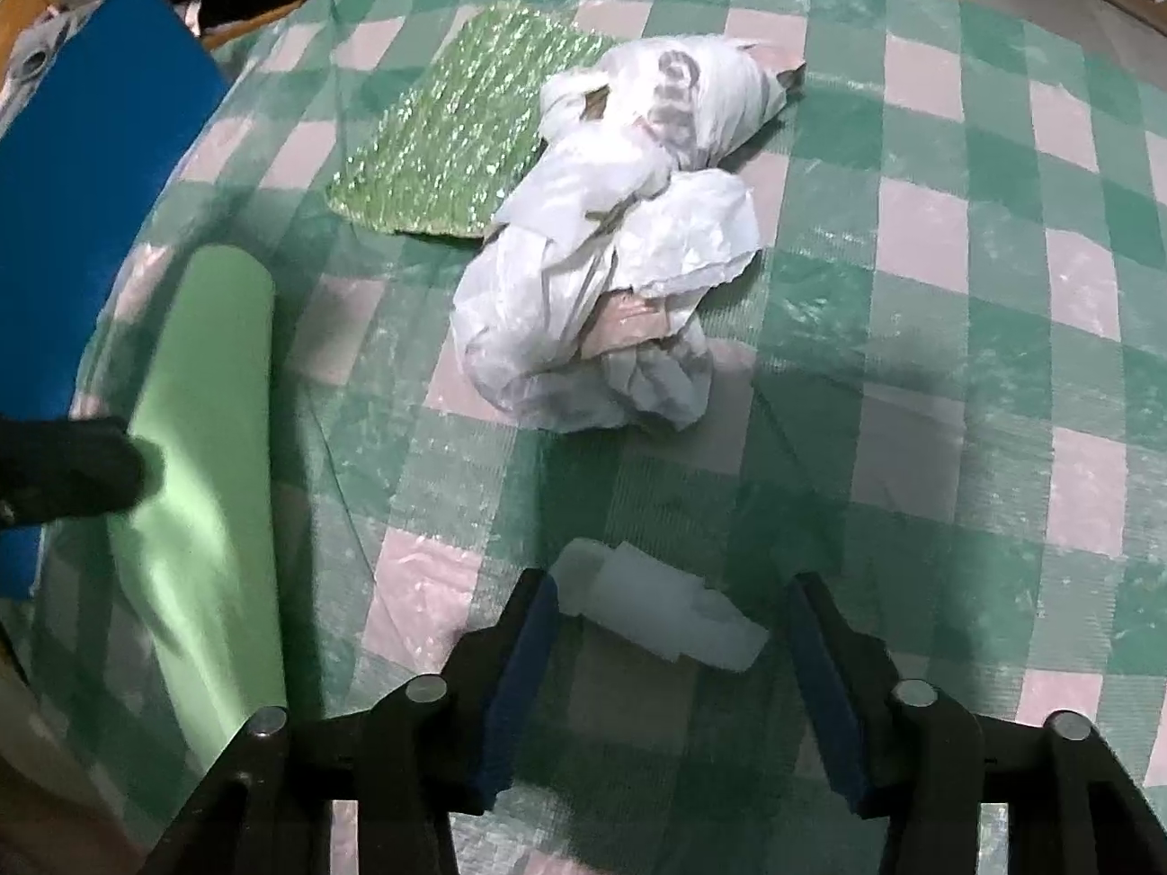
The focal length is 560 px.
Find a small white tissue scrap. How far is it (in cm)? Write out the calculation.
Pixel: (662, 606)
Edges: (555, 560), (760, 652)
Span in pixels = sqrt((760 - 555)**2 + (652 - 560)**2) = 225 px
Real span ~ 5.4 cm
Depth = focal length * real span / span in pixels = 560 * 5.4 / 225 = 13.4 cm
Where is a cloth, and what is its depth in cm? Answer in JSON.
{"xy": [209, 441], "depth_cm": 11.2}
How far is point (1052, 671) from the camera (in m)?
0.11
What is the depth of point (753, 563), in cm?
13.0
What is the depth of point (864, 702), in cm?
7.4
